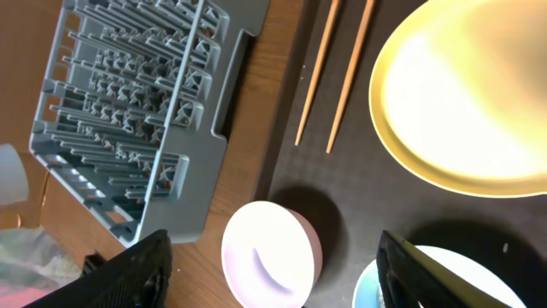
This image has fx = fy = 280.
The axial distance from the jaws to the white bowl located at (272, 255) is 18.2 cm.
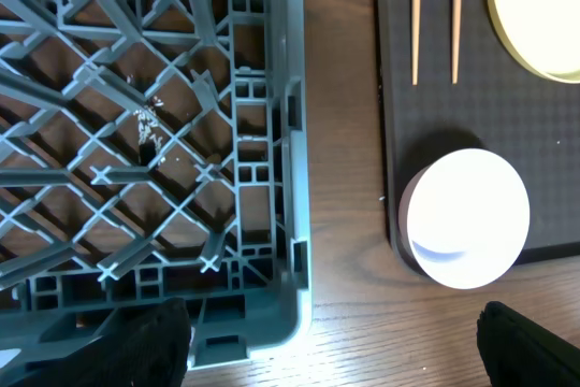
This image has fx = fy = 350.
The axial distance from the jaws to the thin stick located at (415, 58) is 27.4 cm.
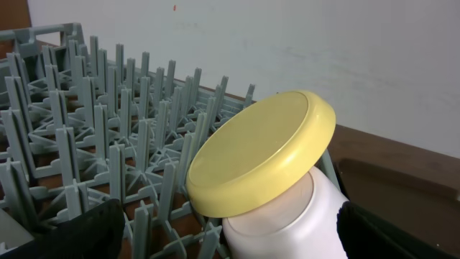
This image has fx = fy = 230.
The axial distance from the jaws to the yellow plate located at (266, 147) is 10.5 cm.
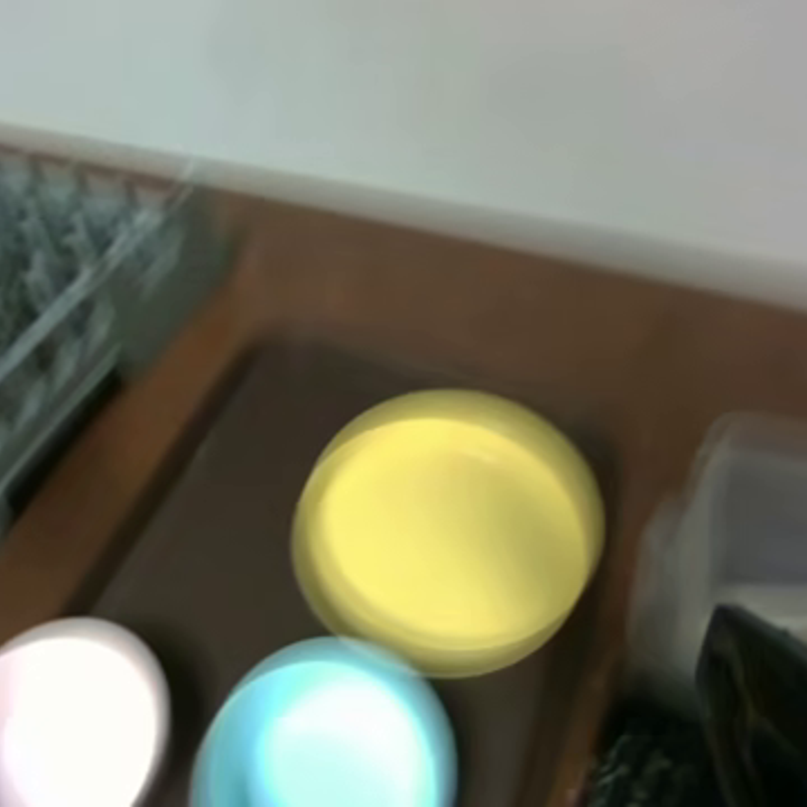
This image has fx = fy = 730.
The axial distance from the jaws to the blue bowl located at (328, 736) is 21.8 cm.
